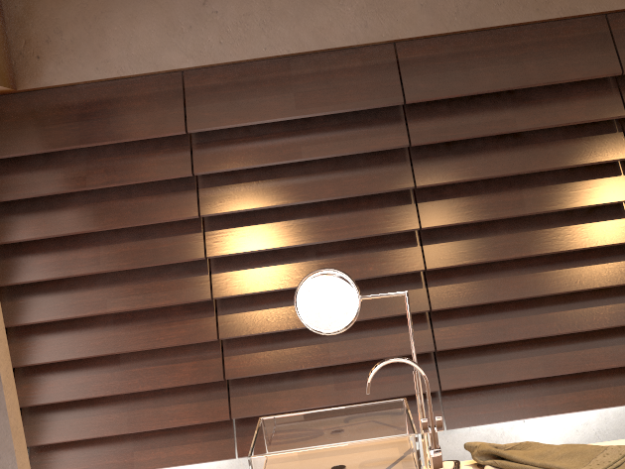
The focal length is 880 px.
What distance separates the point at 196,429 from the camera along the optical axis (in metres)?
4.14

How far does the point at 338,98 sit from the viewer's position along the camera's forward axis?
3972 millimetres

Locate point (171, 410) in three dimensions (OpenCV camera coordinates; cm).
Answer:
(-66, 82, 410)

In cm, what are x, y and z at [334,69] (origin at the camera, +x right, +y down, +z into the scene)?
(10, -75, 404)

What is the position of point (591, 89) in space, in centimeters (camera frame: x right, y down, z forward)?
(127, -66, 399)

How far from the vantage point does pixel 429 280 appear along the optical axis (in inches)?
160

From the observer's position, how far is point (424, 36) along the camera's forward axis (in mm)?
4007

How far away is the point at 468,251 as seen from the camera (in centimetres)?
401

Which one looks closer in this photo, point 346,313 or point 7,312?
point 346,313

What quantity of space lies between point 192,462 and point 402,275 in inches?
51.5

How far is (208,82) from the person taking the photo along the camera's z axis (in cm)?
407

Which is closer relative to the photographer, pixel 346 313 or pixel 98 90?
pixel 346 313

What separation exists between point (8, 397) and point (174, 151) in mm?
1566

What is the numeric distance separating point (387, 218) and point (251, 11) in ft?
3.64

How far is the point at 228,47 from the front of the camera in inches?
158

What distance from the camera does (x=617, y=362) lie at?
4005mm

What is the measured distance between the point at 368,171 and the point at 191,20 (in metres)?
1.04

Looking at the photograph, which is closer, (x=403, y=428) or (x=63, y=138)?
(x=403, y=428)

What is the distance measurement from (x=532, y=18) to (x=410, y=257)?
47.6 inches

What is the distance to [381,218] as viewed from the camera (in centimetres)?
401

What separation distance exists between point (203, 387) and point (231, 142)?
1150 millimetres
